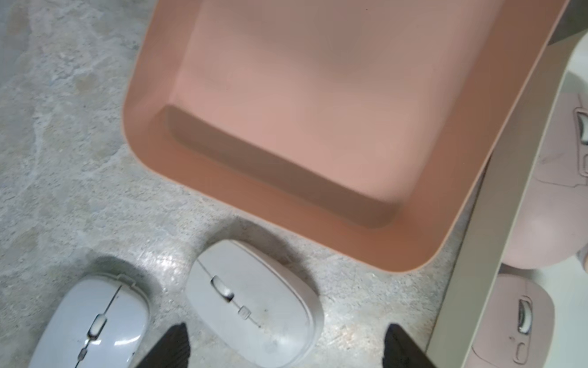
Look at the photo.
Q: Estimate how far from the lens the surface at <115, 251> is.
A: approx. 20.5 centimetres
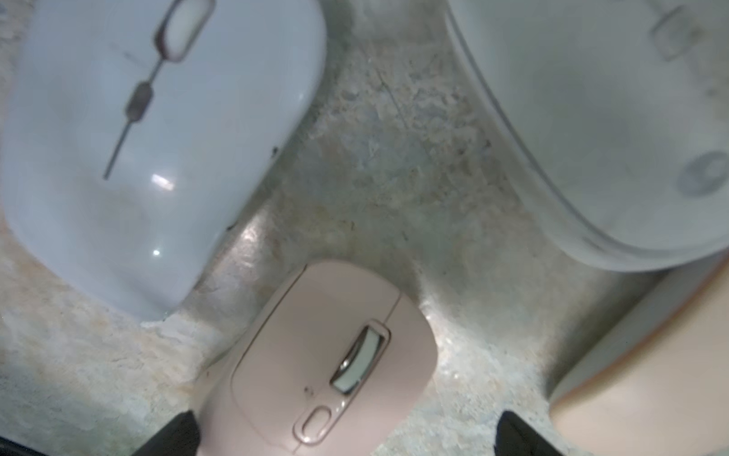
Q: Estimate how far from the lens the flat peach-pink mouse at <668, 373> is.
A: approx. 9.8 centimetres
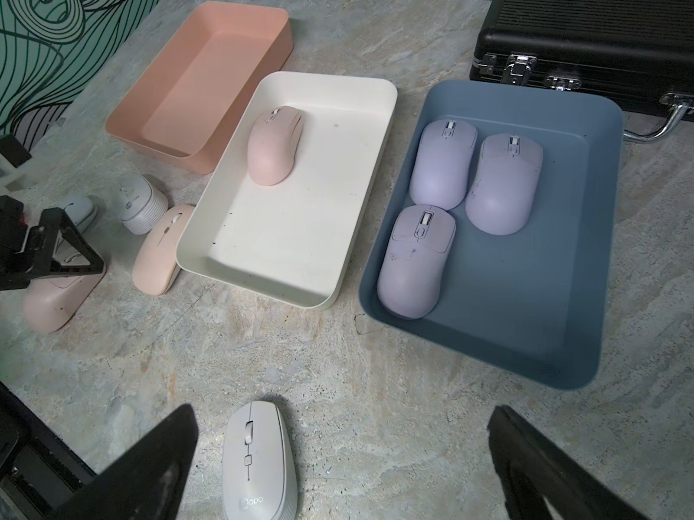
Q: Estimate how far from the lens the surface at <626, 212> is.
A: approx. 29.5 centimetres
